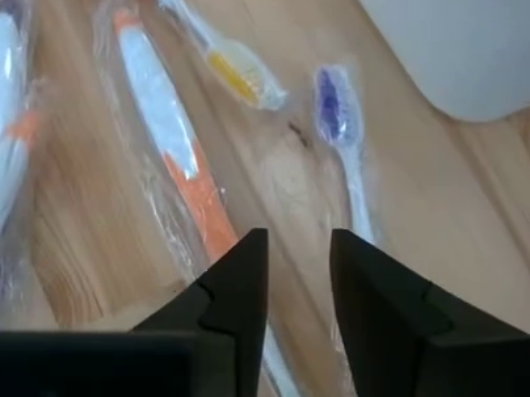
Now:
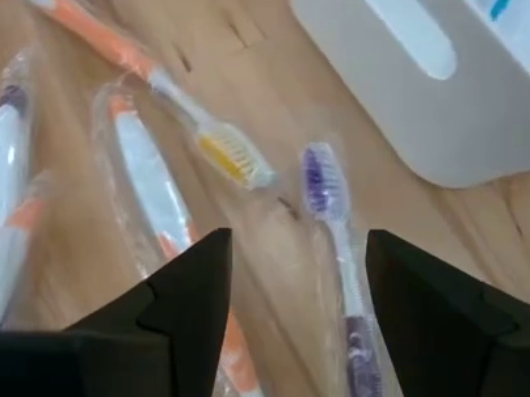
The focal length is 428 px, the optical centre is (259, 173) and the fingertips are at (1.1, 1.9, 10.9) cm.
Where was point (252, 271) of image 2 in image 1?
[260, 200]
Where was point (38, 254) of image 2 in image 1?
[37, 170]
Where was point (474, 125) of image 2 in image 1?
[504, 42]
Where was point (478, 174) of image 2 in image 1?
[498, 107]
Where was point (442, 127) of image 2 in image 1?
[468, 48]
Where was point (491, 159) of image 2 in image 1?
[516, 87]
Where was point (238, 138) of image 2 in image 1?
[248, 57]
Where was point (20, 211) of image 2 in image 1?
[18, 123]
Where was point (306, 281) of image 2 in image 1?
[314, 211]
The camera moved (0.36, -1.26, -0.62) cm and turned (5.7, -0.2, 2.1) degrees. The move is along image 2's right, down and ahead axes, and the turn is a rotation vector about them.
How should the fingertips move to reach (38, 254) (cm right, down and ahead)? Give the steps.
In image 1: (37, 170)
Lens distortion: small
Corrected for the turn = (37, 170) rotated by (-5.7, 0.2, -2.1) degrees = (39, 221)
Parallax in y = 221 - 254 = -33 px
Pixels from centre = 221 - 173 = 48 px
Depth = (focal length * move down - pixels from centre * move ahead) / parallax = (428 * (-1.26) - 48 * (-0.62)) / (-33) = (-539.28 - (-29.76)) / (-33) = -509.52 / (-33) = 15.4 cm
Right of the camera = (x - centre x) * depth / focal length = (38 - 259) * 15.4 / 428 = -8.0 cm
Down from the camera = (y - centre y) * depth / focal length = (254 - 173) * 15.4 / 428 = 2.9 cm
Offset = (right, down, depth) - fingertips = (-8.0, 2.9, 15.4) - (1.1, 1.9, 10.9) = (-9.1, 1.0, 4.5) cm
Between the fingers? no
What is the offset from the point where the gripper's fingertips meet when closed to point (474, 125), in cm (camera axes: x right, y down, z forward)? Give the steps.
In image 1: (504, 42)
Lens distortion: small
Corrected for the turn = (504, 42) rotated by (-5.7, 0.2, -2.1) degrees = (496, 79)
Parallax in y = 79 - 125 = -46 px
Pixels from centre = 79 - 173 = -94 px
Depth = (focal length * move down - pixels from centre * move ahead) / parallax = (428 * (-1.26) - (-94) * (-0.62)) / (-46) = (-539.28 - 58.28) / (-46) = -597.56 / (-46) = 13.0 cm
Right of the camera = (x - centre x) * depth / focal length = (474 - 259) * 13.0 / 428 = 6.5 cm
Down from the camera = (y - centre y) * depth / focal length = (125 - 173) * 13.0 / 428 = -1.5 cm
Offset = (right, down, depth) - fingertips = (6.5, -1.5, 13.0) - (1.1, 1.9, 10.9) = (5.4, -3.4, 2.1) cm
Between the fingers? no
